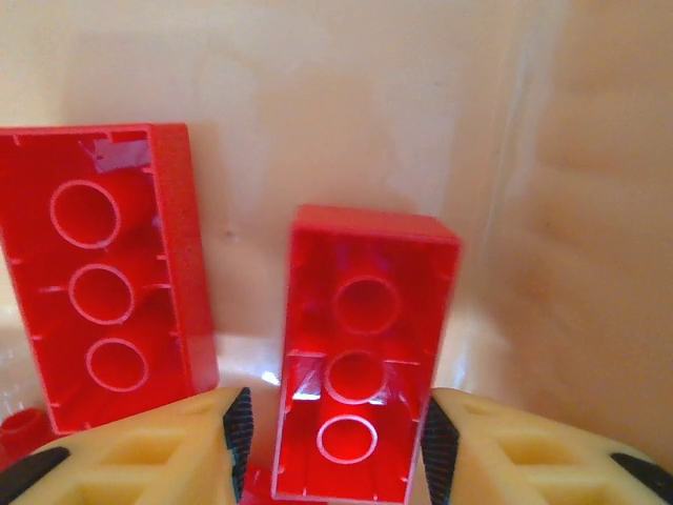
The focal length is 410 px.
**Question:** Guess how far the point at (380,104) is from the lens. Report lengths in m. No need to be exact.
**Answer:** Roughly 0.09 metres.

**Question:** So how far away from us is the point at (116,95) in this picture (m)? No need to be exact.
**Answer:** Roughly 0.09 metres.

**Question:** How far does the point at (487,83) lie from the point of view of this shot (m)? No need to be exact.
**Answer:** Roughly 0.09 metres.

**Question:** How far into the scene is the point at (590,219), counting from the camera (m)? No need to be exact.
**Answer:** Roughly 0.08 metres.

